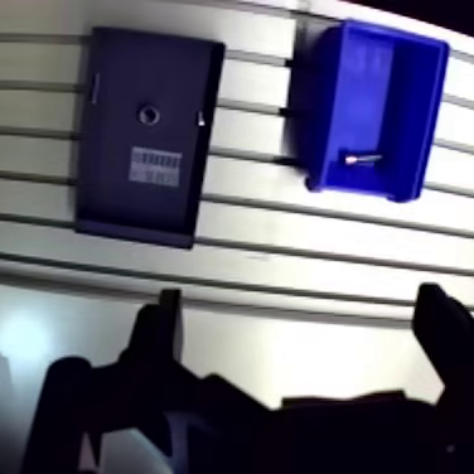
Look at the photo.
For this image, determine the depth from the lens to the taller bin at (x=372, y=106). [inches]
18.2
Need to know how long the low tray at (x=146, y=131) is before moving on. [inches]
8.2
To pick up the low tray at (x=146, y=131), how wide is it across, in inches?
5.1
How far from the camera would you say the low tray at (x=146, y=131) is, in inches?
18.5
